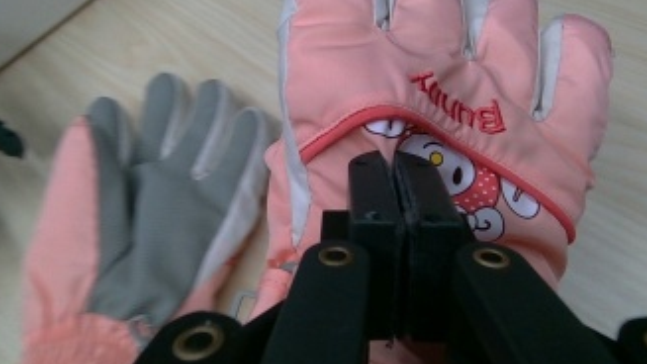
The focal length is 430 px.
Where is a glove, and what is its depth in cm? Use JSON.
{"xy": [153, 202], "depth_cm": 22.3}
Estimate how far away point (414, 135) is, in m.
0.110
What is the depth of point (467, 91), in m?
0.111
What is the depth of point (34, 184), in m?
0.281
